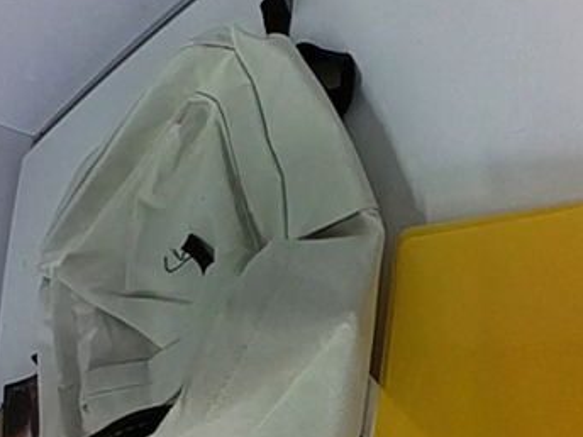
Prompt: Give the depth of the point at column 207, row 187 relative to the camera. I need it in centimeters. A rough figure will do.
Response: 39

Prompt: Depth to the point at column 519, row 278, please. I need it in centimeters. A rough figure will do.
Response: 22

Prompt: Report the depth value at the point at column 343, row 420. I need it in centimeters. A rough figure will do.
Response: 23

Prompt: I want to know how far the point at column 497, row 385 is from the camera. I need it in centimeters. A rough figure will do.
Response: 21

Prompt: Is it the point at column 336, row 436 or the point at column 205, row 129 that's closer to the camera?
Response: point at column 336, row 436

